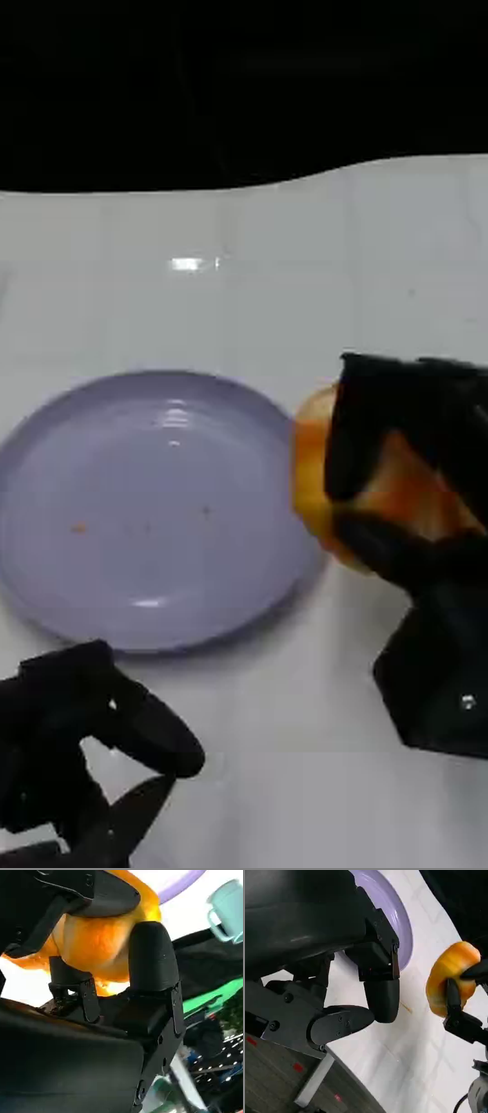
[request] Of point (230, 1033) and point (180, 959), which one is farther from the camera? Use a full sentence.
[reply] Between point (180, 959) and point (230, 1033), the more distant from the lens is point (230, 1033).
[request] which one is more distant point (170, 928) or point (229, 1070)
Use a full sentence.
[reply] Out of point (170, 928) and point (229, 1070), the one further from the camera is point (229, 1070).
[request] whats closer to the camera point (234, 1059) or point (207, 966)
Use a full sentence.
[reply] Between point (234, 1059) and point (207, 966), the lens is nearest to point (207, 966).
[request] Estimate depth: point (232, 1036). Use a full sentence.
[reply] Judging by eye, point (232, 1036) is 14 ft from the camera.
[request] Roughly how far is point (180, 959) from point (229, 1070) in the actual scene? Use a full sentence.
[reply] Taking depth into account, point (180, 959) and point (229, 1070) are 15 ft apart.
[request] Work out how far point (234, 1059) is from point (230, 1033). Tell me briefly.
[reply] Straight-line distance, point (234, 1059) to point (230, 1033): 3 ft.
